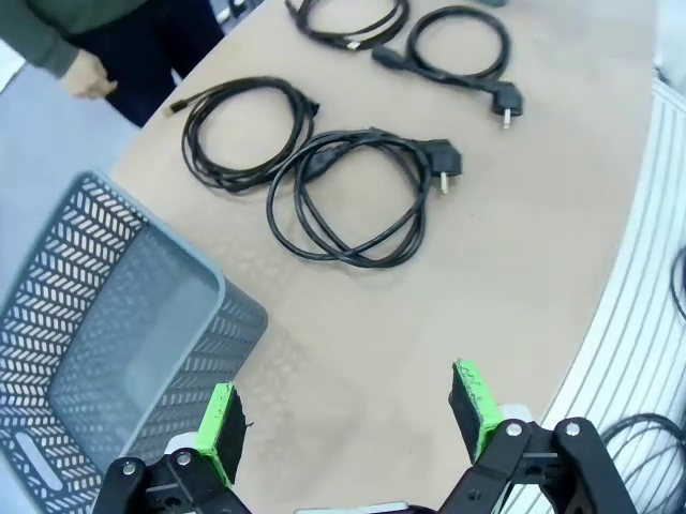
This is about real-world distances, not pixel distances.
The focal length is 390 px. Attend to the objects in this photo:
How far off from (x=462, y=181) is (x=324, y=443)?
297mm

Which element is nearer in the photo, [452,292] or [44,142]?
[452,292]

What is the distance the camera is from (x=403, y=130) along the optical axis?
412 millimetres

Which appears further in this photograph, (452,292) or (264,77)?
(264,77)

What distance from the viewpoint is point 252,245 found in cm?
39.9

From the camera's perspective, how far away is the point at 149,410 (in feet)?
0.771

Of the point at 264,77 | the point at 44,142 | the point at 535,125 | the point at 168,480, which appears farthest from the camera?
the point at 44,142

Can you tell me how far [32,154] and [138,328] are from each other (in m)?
1.961

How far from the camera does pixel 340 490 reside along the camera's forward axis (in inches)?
12.68

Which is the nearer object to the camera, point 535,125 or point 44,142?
point 535,125

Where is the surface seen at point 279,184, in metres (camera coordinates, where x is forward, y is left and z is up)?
(0.414, 0.069, 0.085)

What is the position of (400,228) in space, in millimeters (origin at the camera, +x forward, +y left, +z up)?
(382, -58, 33)

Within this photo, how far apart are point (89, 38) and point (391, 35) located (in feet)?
1.989

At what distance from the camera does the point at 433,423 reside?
329 mm

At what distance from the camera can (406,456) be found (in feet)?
1.061

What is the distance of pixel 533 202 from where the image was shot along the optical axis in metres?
0.370

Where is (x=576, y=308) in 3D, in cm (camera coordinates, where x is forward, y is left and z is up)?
(33.6, -23.3, -4.7)

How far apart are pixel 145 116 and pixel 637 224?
109.8 cm

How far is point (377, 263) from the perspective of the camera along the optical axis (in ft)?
1.177

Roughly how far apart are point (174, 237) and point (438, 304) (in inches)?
9.48

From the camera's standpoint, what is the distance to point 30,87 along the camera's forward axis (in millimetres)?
1697

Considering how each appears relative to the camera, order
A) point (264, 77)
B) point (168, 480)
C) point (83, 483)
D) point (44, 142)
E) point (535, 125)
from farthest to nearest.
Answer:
1. point (44, 142)
2. point (264, 77)
3. point (535, 125)
4. point (83, 483)
5. point (168, 480)

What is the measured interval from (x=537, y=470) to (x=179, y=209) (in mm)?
434
